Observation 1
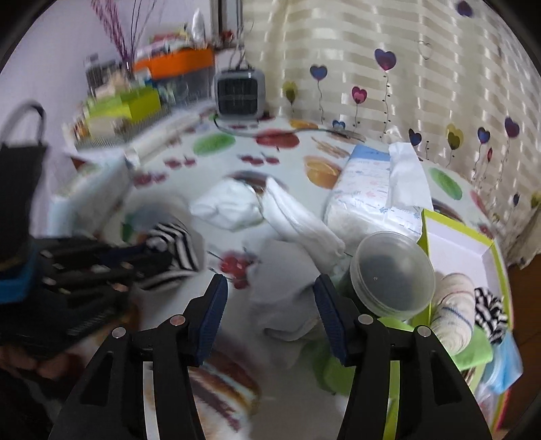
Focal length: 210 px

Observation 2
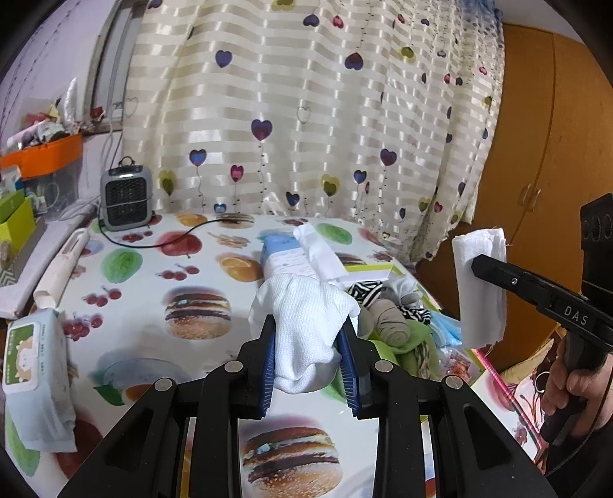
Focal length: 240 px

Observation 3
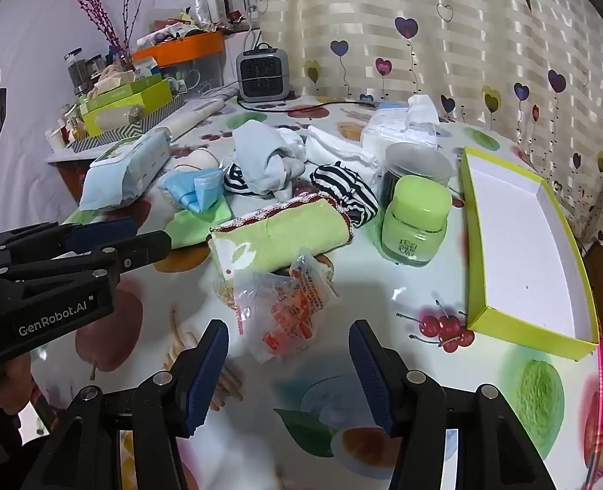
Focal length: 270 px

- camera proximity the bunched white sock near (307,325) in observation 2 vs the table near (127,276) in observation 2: the bunched white sock
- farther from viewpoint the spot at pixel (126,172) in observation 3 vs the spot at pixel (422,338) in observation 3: the spot at pixel (126,172) in observation 3
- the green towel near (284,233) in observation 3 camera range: 8 inches
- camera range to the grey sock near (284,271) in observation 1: 5 inches
